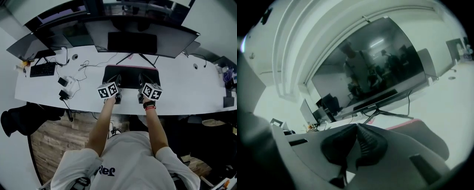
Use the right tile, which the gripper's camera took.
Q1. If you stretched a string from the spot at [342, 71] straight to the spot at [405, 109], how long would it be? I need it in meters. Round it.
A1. 0.39 meters

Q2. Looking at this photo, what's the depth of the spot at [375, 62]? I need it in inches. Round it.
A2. 8 inches

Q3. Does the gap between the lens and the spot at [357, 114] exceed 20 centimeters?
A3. yep

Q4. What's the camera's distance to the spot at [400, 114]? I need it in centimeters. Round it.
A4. 23 centimeters

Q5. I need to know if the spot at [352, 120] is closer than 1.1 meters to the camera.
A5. yep

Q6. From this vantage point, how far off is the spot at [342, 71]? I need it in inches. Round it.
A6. 10 inches

